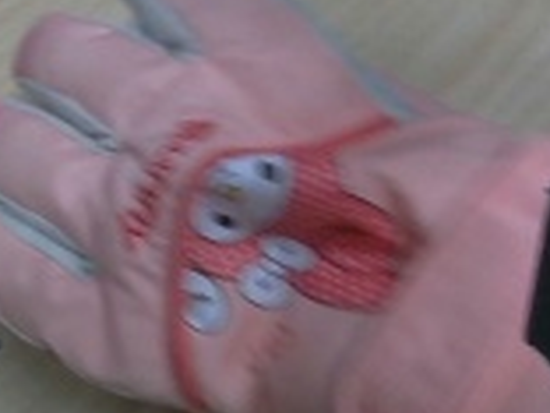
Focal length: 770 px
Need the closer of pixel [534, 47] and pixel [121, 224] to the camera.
pixel [121, 224]

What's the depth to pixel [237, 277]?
approx. 0.155m

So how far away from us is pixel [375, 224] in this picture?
approx. 0.150m

